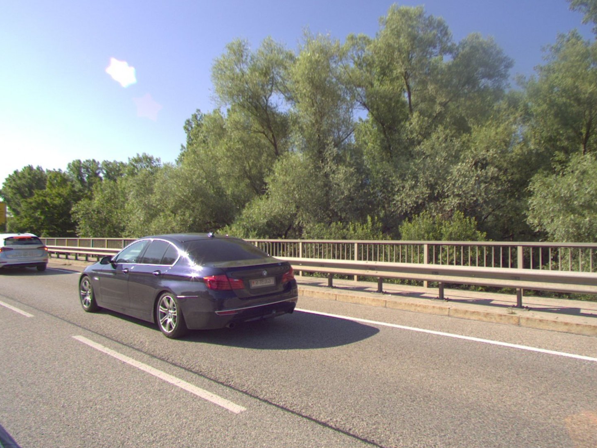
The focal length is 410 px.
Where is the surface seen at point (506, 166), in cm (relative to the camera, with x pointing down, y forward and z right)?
(-306, 2173, 1127)

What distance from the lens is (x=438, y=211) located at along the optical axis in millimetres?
18318

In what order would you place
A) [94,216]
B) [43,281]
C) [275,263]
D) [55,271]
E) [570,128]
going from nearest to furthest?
[275,263] → [43,281] → [55,271] → [570,128] → [94,216]

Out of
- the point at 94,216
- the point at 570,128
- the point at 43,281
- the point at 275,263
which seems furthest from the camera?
the point at 94,216

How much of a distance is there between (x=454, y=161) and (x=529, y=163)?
6651 millimetres

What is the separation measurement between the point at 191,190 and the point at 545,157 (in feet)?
62.1

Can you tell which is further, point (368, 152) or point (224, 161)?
point (224, 161)

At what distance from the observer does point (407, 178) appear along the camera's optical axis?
1974 cm

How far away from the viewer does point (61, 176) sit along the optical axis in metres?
49.1

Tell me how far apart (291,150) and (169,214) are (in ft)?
29.3

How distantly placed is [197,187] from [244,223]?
3929mm

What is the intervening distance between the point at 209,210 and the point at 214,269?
1845 centimetres

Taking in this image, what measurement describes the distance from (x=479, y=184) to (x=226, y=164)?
14.7m

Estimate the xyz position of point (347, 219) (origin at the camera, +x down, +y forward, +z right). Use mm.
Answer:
(-219, 20502, 2491)

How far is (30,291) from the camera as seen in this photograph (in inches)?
445

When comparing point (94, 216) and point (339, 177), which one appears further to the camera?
point (94, 216)

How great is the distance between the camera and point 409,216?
67.7 feet

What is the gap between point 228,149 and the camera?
82.3 ft

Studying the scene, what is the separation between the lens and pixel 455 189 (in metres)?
18.6

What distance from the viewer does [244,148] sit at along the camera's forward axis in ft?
86.6

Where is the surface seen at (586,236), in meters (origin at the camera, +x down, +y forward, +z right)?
(0.41, 13.24, 9.56)

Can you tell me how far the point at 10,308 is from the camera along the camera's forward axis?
8.59 meters

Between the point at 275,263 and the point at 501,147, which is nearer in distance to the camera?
the point at 275,263
